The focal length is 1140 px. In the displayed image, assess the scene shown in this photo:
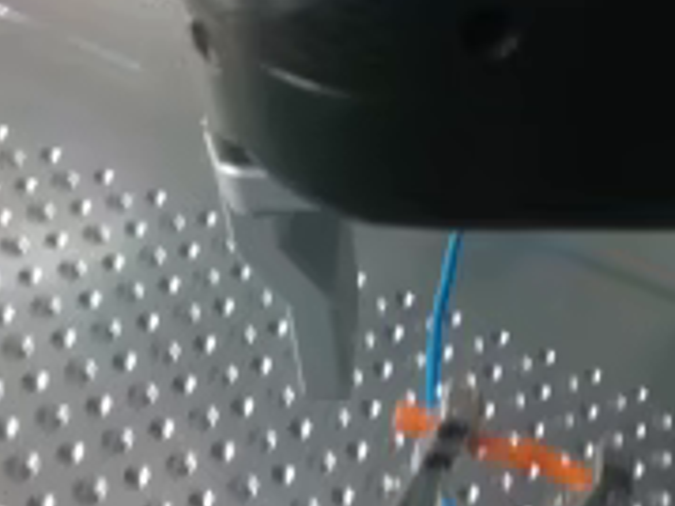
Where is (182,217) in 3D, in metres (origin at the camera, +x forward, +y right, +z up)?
(0.434, -0.057, 0.013)

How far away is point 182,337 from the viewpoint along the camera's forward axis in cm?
39.1

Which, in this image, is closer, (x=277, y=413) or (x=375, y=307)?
(x=277, y=413)

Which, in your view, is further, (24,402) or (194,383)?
(194,383)

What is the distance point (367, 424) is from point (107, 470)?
8.7cm

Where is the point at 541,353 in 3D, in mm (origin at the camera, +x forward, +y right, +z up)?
(439, 79, -39)

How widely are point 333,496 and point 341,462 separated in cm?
1.3

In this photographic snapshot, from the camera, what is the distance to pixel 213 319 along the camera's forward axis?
15.80 inches

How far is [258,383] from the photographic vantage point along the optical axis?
38.5cm

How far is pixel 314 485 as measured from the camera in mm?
362

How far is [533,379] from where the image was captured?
0.425m

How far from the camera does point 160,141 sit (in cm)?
46.4

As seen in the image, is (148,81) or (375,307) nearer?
(375,307)

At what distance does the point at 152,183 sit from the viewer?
44.4 centimetres

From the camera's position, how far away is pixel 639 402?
43.4 cm

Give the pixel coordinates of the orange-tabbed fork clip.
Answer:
[488,455]

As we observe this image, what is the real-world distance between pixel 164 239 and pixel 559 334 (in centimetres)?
15.7

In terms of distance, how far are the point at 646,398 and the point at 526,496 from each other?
8.3 centimetres

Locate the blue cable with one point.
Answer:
(446,296)
